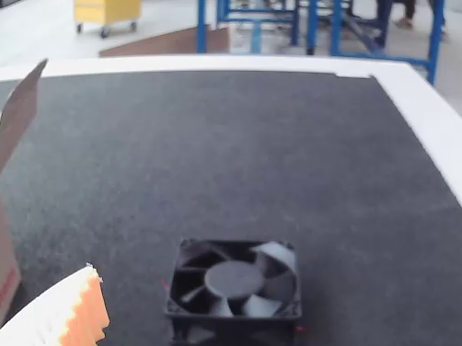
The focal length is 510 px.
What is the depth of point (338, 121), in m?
0.72
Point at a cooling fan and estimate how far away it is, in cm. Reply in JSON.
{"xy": [235, 289], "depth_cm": 35.2}
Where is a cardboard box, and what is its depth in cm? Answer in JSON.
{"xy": [4, 128], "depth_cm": 31.9}
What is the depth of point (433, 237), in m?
0.48
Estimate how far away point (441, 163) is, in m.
0.64
